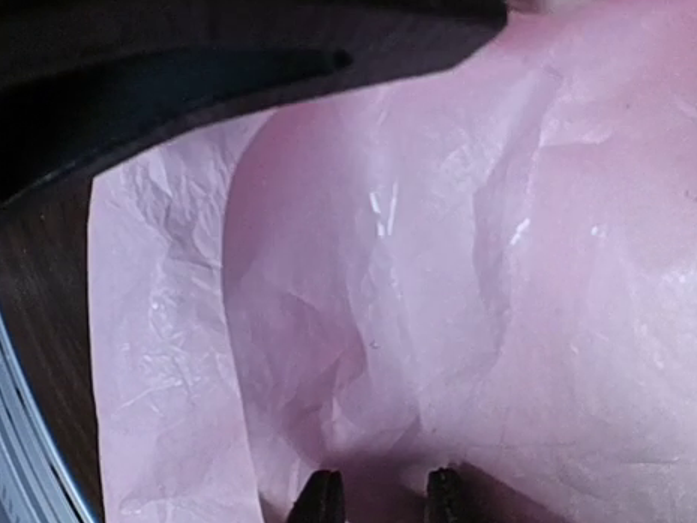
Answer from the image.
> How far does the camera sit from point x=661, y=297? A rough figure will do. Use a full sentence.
In this image, the depth of point x=661, y=297 is roughly 7 centimetres.
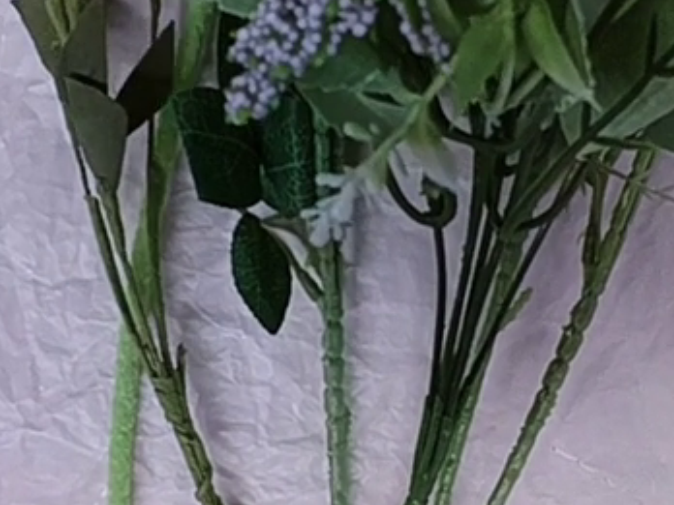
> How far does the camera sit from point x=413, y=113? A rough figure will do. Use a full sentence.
In this image, the depth of point x=413, y=113 is roughly 9 centimetres.
